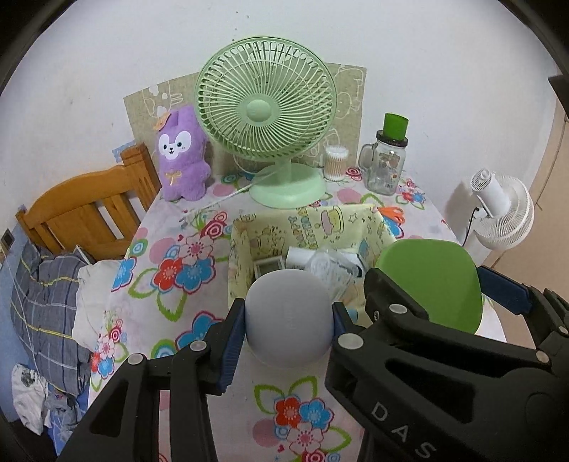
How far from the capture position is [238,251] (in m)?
0.25

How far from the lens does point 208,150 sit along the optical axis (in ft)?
1.63

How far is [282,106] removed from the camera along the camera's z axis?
9.84 inches

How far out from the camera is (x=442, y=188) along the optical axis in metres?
0.63

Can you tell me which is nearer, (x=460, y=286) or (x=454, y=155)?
(x=460, y=286)

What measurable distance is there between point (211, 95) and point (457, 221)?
102.3 centimetres

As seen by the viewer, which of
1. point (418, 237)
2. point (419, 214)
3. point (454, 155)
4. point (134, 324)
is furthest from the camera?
point (454, 155)

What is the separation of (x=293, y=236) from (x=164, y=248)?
0.845 ft

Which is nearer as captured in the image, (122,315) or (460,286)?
(460,286)

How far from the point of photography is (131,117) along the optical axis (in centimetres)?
37.9

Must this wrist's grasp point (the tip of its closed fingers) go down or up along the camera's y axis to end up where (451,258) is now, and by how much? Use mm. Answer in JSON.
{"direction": "up", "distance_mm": 28}

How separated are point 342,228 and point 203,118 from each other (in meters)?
0.28

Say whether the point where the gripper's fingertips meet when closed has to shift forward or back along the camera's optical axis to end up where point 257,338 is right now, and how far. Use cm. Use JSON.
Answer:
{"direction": "back", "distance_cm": 3.1}

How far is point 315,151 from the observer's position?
1.738 feet

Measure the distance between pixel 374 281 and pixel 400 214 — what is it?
38.4 cm

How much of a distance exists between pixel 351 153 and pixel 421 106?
0.857 feet

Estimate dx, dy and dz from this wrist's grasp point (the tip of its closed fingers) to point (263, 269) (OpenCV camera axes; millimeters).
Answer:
(-34, -4, 177)

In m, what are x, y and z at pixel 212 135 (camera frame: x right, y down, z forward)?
(-0.125, -0.189, 0.317)

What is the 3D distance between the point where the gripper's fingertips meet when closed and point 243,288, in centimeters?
11.6

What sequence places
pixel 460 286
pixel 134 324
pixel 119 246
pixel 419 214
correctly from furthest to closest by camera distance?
1. pixel 119 246
2. pixel 419 214
3. pixel 134 324
4. pixel 460 286

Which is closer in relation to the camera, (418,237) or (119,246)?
(418,237)

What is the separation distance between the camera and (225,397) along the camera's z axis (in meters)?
0.21

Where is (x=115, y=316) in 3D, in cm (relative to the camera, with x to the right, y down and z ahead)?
(-29.4, 11.7, 27.5)

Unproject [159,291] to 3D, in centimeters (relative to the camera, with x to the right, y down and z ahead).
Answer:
(-21.2, 7.2, 31.3)

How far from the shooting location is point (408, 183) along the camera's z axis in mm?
507

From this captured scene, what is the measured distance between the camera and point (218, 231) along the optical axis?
403 mm

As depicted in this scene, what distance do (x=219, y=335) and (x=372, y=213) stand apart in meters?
0.27
